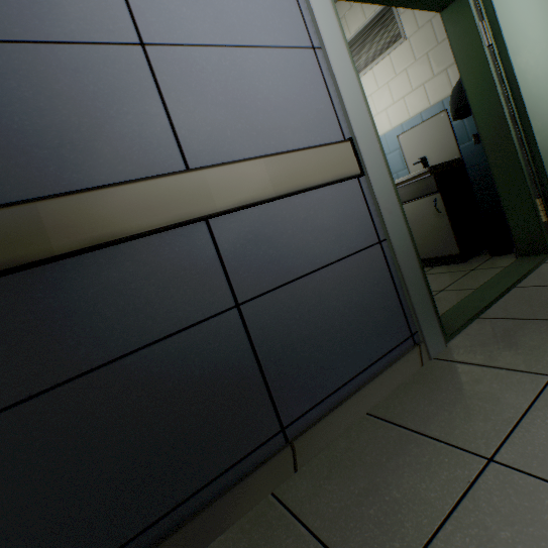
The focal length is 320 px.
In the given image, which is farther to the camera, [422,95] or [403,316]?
[422,95]

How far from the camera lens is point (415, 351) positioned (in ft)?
5.27

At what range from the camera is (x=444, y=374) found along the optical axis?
149 cm

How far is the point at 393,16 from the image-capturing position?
3339 millimetres

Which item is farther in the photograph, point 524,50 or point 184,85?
point 524,50

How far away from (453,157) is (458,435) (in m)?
3.13

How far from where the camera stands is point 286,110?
137cm

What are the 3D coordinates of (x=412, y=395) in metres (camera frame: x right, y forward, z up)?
(0.59, 1.43, -0.51)

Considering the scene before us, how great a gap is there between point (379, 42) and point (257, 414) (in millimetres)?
4107

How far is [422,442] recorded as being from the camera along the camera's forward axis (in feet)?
3.77

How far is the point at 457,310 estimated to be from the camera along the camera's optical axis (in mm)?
2055

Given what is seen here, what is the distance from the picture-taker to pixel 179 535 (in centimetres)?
100

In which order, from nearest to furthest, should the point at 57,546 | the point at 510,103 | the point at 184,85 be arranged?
the point at 57,546
the point at 184,85
the point at 510,103

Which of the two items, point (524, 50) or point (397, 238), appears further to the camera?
point (524, 50)

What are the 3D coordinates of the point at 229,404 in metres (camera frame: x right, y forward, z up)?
(-0.15, 1.13, -0.44)

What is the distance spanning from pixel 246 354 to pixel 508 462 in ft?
2.73

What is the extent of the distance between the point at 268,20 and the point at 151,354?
1.46 m

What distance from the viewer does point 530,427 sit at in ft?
3.48

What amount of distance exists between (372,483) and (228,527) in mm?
480

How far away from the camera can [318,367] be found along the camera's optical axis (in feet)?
4.37

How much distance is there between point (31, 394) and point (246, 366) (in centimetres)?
63

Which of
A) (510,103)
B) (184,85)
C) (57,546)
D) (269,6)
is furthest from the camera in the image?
(510,103)

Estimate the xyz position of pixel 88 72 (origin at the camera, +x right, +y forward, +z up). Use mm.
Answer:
(-595, 983, 647)
